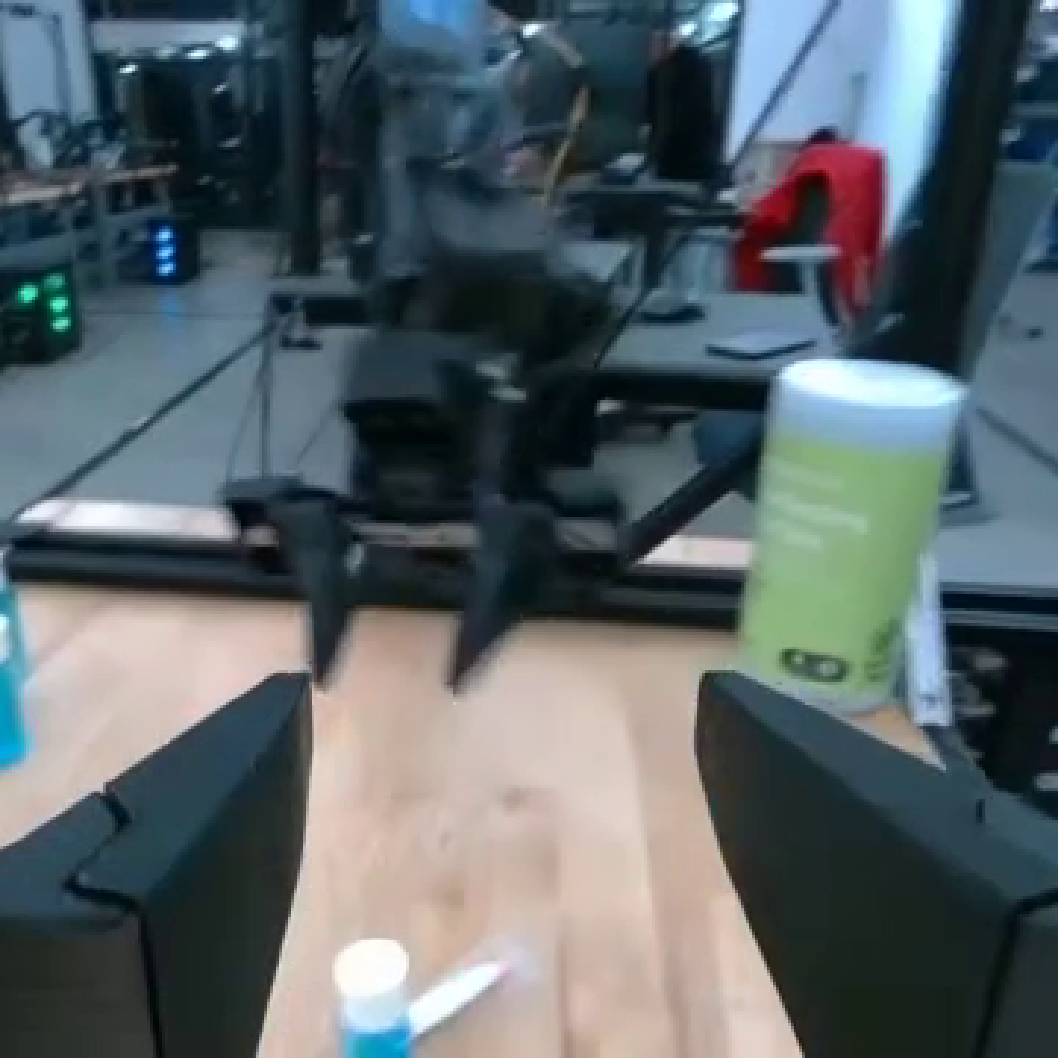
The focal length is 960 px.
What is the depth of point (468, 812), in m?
0.539
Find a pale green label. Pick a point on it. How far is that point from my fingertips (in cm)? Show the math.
Where the fingertips would meet: at (501, 704), depth: about 11.0 cm
Pale green label: at (847, 498), depth: about 57.4 cm
Forward = object depth - fingertip depth = 57.4 - 11.0 = 46.4 cm
Right of the fingertips: about 25.3 cm
Down from the fingertips: about -4.3 cm
Distance = sqrt(forward^2 + right^2 + down^2) = sqrt(46.4^2 + 25.3^2 + (-4.3)^2) = 53.0 cm
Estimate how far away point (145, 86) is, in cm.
588.3
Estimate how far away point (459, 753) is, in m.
0.592
